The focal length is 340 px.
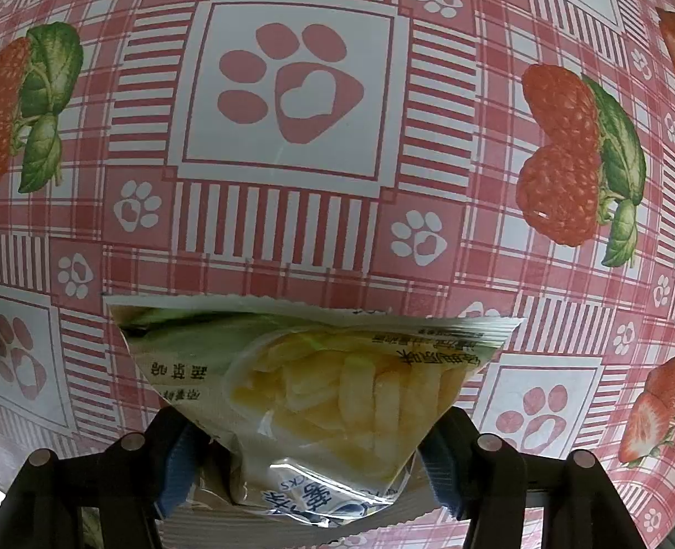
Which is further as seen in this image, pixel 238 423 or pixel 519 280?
pixel 519 280

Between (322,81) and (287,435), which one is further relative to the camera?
(322,81)

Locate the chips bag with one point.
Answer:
(315, 395)

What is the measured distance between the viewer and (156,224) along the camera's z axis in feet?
0.522

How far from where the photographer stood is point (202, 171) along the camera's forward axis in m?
0.157

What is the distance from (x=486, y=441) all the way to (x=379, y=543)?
0.722 feet

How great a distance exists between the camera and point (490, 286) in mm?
181

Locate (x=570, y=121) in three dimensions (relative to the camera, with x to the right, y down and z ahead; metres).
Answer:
(0.151, -0.097, 0.164)

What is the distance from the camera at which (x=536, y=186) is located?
17.1 cm

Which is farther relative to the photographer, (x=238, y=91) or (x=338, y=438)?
(x=238, y=91)

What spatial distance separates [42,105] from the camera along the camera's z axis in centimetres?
13.3

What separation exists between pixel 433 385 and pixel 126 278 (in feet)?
0.533

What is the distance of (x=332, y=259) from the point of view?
6.73 inches

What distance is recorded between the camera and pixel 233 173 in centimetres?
15.9

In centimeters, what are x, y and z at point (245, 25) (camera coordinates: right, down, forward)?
(-4.6, -13.4, 14.2)

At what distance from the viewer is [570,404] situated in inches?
8.11

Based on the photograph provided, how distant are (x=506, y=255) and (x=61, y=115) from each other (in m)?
0.277

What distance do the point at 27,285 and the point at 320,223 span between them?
194 millimetres
